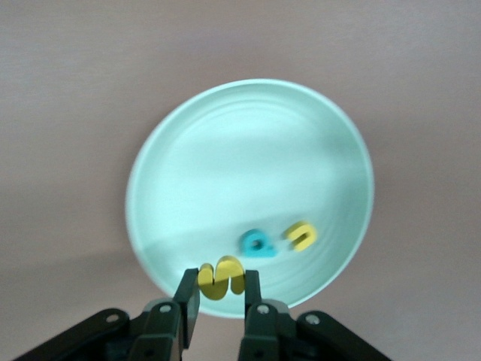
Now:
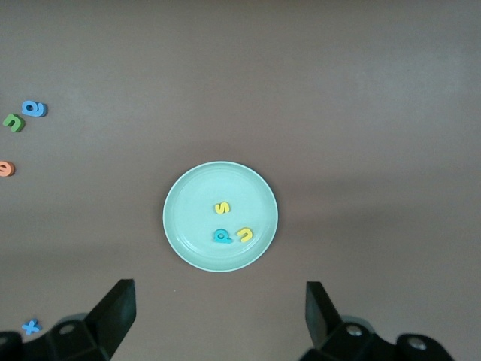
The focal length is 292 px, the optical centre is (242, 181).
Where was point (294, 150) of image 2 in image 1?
[397, 57]
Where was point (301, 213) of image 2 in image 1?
[401, 187]
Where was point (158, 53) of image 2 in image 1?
out of view
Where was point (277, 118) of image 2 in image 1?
out of view
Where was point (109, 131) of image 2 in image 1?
out of view
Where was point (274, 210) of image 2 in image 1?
[364, 183]
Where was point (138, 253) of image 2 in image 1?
[81, 294]
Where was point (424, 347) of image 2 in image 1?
on the gripper
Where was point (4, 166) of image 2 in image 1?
out of view
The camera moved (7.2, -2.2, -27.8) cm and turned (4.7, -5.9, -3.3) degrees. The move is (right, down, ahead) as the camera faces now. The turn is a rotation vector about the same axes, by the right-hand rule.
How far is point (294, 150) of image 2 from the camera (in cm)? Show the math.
Match in image 1: (397, 57)
Lens distortion: small
Without the rotation = (397, 57) rotated by (-4.7, 5.9, 3.3) degrees = (439, 88)
Disparity in x = 439 - 294 = 145 px
Pixels from centre = 439 - 242 = 197 px
Depth = (focal length * move right - pixels from centre * move ahead) / disparity = (292 * 7.2 - 197 * (-27.8)) / 145 = (2102.4 - (-5476.6)) / 145 = 7579 / 145 = 52.3 cm
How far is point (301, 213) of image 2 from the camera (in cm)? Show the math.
Match in image 1: (401, 187)
Lens distortion: small
Without the rotation = (401, 187) rotated by (-4.7, 5.9, 3.3) degrees = (442, 223)
Disparity in x = 442 - 301 = 141 px
Pixels from centre = 442 - 242 = 200 px
Depth = (focal length * move right - pixels from centre * move ahead) / disparity = (292 * 7.2 - 200 * (-27.8)) / 141 = (2102.4 - (-5560)) / 141 = 7662.4 / 141 = 54.3 cm
